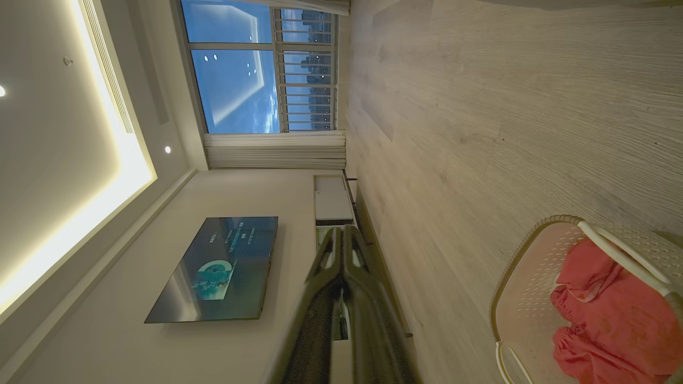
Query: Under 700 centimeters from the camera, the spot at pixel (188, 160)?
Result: yes
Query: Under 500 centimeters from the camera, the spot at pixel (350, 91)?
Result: yes
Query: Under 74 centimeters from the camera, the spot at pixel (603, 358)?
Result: yes
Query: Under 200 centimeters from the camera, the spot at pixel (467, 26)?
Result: yes
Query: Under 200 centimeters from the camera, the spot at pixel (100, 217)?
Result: no
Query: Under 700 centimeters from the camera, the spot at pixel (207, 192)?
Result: yes
